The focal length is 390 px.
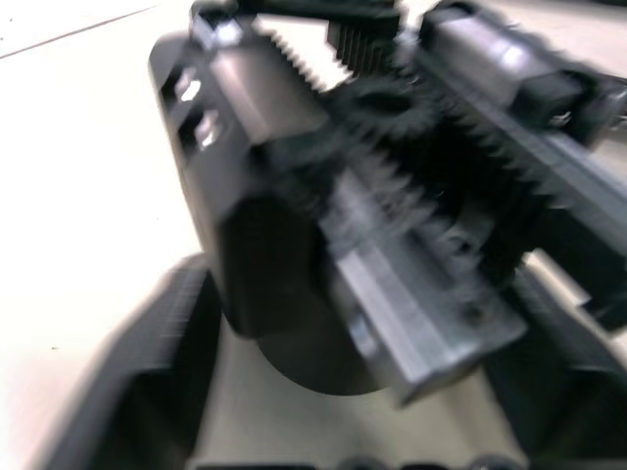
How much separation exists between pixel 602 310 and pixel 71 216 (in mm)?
140

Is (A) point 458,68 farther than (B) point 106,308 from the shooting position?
No

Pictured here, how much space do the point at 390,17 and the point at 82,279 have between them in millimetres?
103

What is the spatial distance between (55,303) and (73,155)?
0.223 ft

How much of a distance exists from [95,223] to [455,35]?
115 mm

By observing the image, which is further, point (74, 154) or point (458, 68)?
point (74, 154)

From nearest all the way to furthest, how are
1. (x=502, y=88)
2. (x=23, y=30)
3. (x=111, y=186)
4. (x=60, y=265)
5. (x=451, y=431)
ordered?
(x=502, y=88)
(x=451, y=431)
(x=60, y=265)
(x=111, y=186)
(x=23, y=30)

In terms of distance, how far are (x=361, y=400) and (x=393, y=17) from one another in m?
0.080

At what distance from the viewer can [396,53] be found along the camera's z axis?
6.6 centimetres

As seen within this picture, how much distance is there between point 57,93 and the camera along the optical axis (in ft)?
0.581

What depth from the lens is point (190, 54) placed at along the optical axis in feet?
0.202

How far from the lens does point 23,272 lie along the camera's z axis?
11.1 cm

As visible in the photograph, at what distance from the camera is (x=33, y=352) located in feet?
0.312

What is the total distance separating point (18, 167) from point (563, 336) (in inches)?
6.88

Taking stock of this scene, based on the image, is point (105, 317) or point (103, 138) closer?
point (105, 317)

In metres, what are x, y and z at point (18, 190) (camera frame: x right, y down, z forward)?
(-0.103, -0.015, 0.134)

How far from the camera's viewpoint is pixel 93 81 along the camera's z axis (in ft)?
0.604

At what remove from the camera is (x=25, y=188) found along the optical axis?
0.134 metres

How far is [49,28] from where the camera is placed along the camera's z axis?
225 millimetres

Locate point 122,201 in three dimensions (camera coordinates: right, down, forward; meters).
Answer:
(-0.065, -0.011, 0.130)

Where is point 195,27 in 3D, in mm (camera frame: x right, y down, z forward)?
(-20, -34, 64)

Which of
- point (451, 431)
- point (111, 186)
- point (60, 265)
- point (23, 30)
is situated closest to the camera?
point (451, 431)

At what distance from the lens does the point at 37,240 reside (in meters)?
0.119
